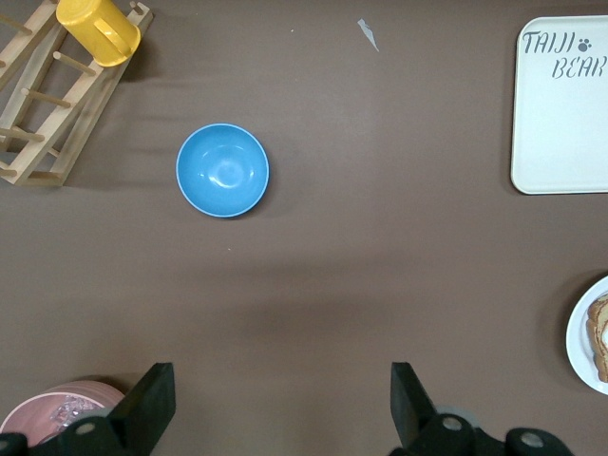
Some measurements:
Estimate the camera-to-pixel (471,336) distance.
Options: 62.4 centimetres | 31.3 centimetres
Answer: 62.4 centimetres
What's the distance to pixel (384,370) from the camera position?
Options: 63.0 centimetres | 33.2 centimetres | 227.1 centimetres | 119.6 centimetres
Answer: 63.0 centimetres
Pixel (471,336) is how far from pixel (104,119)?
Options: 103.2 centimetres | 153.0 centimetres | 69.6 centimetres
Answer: 69.6 centimetres
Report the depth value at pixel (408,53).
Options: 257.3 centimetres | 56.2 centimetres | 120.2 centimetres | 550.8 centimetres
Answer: 56.2 centimetres
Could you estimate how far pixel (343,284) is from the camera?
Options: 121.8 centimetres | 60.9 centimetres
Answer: 60.9 centimetres
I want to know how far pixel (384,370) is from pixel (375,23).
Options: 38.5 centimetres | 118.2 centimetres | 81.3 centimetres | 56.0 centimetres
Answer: 56.0 centimetres
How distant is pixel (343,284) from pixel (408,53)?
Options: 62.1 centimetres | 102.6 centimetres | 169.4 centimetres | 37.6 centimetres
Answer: 37.6 centimetres
